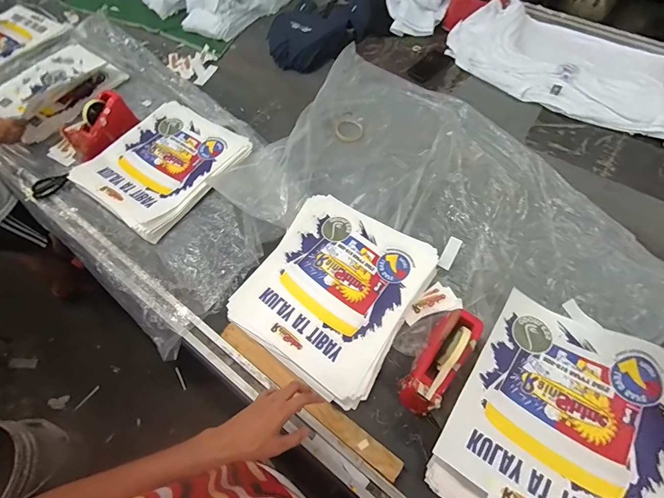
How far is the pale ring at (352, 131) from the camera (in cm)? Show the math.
Edge pixels: (334, 131), (363, 131)
Physical size ≈ 9.0 cm
Size in the image = 363 - 334 = 29 px
Focal length ≈ 350 px
Depth = focal length * physical size / size in the image = 350 * 9.0 / 29 = 108.6 cm
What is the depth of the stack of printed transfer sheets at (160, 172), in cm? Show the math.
Edge pixels: (68, 179), (252, 144)
Physical size ≈ 54.3 cm
Size in the image = sqrt((252 - 68)^2 + (179 - 144)^2) = 187 px
Depth = focal length * physical size / size in the image = 350 * 54.3 / 187 = 101.6 cm
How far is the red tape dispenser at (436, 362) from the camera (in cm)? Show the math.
Edge pixels: (469, 313), (409, 410)
Physical size ≈ 21.9 cm
Size in the image = sqrt((469 - 409)^2 + (410 - 313)^2) = 114 px
Depth = focal length * physical size / size in the image = 350 * 21.9 / 114 = 67.2 cm
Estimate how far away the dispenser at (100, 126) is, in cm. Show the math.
Edge pixels: (71, 146), (125, 103)
Physical size ≈ 20.7 cm
Size in the image = sqrt((125 - 71)^2 + (146 - 103)^2) = 69 px
Depth = focal length * physical size / size in the image = 350 * 20.7 / 69 = 105.0 cm
